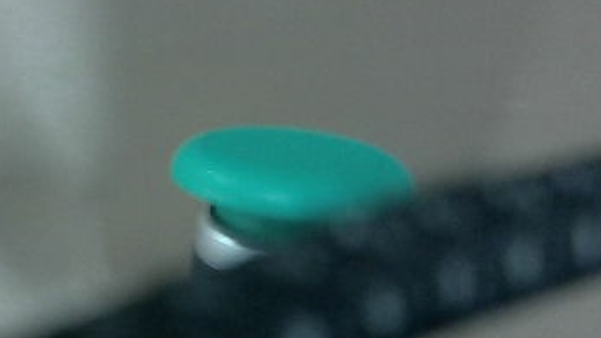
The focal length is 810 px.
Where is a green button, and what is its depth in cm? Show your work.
Location: (274, 182)
Edges: (176, 182), (411, 182)
Span in pixels = 411 - 176 = 235 px
Actual span: about 4.3 cm
Depth = focal length * actual span / span in pixels = 810 * 4.3 / 235 = 14.8 cm
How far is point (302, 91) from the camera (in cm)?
18.0
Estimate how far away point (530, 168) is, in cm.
18.5
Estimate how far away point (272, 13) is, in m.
0.175
